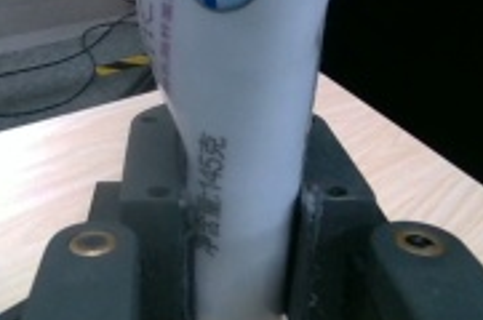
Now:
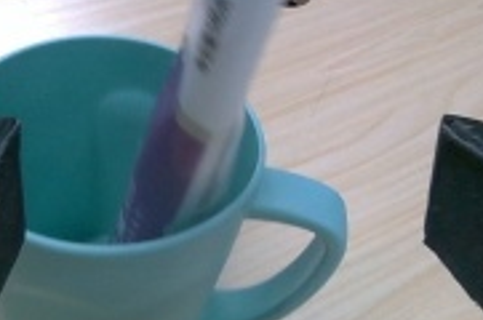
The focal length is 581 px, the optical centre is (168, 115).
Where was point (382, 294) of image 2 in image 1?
out of view
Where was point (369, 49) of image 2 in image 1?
hidden
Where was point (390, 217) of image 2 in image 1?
out of view
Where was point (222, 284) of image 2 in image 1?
out of view
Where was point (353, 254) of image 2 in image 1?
out of view
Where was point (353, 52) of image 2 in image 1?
hidden
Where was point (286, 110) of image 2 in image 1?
hidden
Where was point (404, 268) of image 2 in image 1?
out of view
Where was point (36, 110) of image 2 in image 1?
out of view
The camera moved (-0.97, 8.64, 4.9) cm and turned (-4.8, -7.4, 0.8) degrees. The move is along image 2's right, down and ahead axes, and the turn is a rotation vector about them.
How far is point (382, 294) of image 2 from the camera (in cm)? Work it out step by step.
Match in image 1: out of view, so can't triangulate
Depth by eye ≈ 24.8 cm
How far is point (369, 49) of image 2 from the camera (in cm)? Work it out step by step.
Match in image 1: hidden, so can't triangulate
Depth by eye ≈ 39.5 cm
